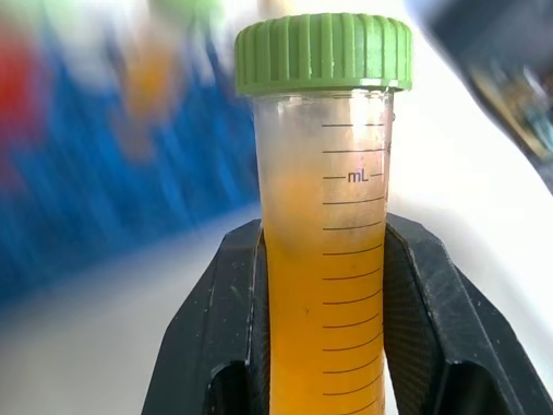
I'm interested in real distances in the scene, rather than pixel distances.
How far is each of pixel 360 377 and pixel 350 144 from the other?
0.046 m

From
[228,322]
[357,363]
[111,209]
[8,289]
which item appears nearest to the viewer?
[228,322]

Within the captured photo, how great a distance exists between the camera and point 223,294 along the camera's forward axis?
69mm

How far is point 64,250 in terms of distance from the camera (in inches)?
7.21

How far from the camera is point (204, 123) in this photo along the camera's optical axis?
268 mm

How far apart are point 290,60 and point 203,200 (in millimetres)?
171

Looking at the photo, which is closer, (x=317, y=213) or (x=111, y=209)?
(x=317, y=213)

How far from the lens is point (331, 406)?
0.281 feet

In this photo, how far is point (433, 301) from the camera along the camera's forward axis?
0.064 metres

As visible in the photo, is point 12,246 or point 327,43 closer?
point 327,43

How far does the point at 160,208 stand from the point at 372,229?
160 millimetres

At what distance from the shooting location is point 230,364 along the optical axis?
2.29 inches

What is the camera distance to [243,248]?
0.081m

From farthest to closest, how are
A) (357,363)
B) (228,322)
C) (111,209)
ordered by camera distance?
(111,209) > (357,363) > (228,322)

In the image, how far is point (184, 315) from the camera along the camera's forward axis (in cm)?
6.7

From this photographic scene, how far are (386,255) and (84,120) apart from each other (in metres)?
0.197

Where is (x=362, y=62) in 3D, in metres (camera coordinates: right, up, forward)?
(0.014, 0.024, 0.069)

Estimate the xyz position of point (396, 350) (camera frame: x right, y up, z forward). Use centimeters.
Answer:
(2.2, -2.6, 7.8)

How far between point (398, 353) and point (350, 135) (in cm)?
4.0

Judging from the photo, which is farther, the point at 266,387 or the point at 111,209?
the point at 111,209

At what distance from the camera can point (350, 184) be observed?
76 millimetres

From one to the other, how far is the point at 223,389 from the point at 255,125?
47mm

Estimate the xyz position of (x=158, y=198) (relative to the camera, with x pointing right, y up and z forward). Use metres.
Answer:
(-0.061, 0.005, 0.223)
